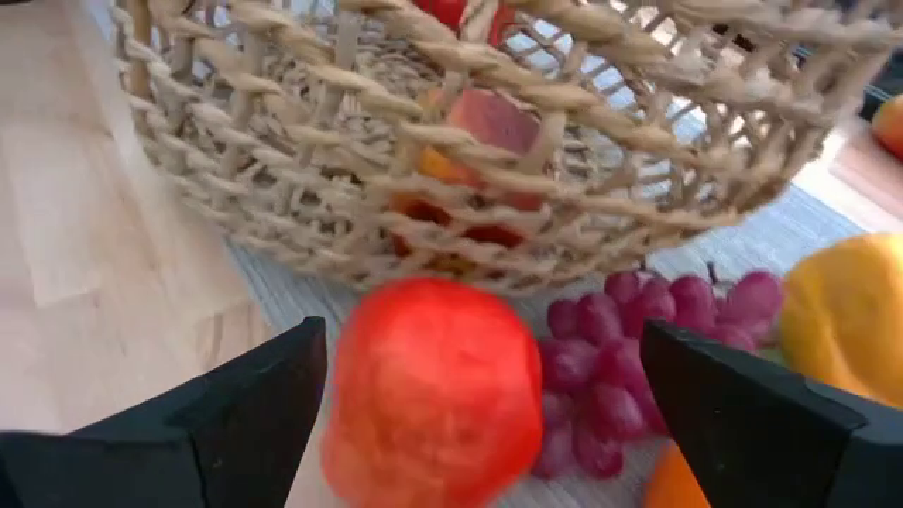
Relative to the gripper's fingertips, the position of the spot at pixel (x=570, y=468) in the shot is lower.
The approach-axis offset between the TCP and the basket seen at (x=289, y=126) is 4.3 centimeters.
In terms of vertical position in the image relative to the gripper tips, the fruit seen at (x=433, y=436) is further down.
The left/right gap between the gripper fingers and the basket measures 5.8 centimeters to the left.
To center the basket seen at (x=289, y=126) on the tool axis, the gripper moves 5.8 centimeters to the left and 4.4 centimeters up.
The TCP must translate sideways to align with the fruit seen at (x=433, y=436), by 1.4 centimeters to the left.
